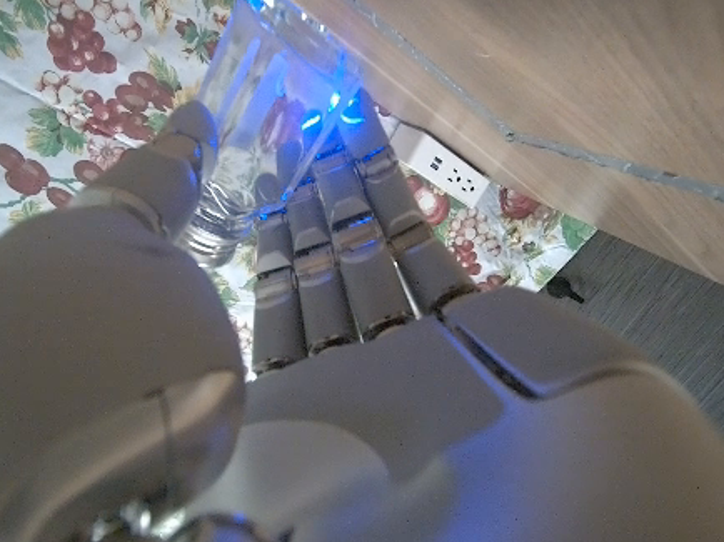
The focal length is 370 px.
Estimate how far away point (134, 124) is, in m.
0.43
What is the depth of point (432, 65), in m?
0.24
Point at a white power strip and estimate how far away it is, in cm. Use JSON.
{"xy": [421, 152], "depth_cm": 48.8}
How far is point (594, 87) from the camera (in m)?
0.15
